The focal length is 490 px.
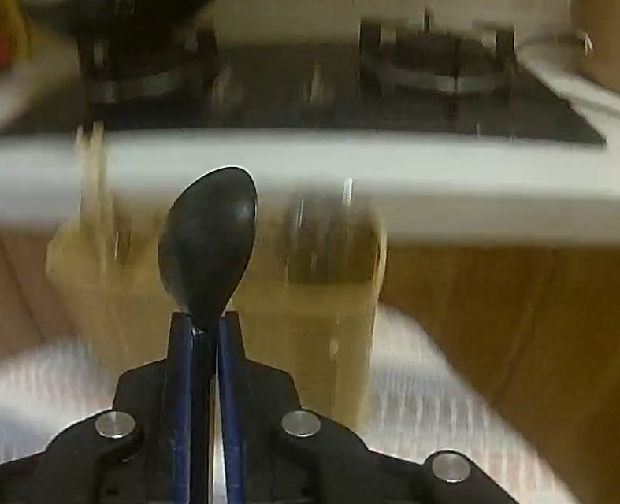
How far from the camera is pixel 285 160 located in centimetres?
41.5

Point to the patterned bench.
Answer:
[483, 431]

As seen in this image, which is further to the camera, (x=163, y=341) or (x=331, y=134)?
(x=331, y=134)

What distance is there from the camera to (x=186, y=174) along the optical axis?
39.9 cm

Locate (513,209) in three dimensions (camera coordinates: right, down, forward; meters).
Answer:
(0.172, -0.032, 0.382)

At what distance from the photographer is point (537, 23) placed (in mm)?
808

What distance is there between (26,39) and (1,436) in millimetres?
905

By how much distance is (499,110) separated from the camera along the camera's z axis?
0.494m

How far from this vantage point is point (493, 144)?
434 millimetres

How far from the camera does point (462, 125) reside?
46.3 cm

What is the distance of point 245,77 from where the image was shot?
608mm

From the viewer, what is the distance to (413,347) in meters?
0.386

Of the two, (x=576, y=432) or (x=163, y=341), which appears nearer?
(x=163, y=341)

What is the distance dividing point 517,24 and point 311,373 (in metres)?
0.855

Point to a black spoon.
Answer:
(209,238)

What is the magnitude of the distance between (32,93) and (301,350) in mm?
659

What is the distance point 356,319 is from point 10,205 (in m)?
0.385

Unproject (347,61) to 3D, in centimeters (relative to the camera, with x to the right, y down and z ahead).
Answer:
(6.1, -26.5, 64.8)

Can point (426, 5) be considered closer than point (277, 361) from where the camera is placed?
No
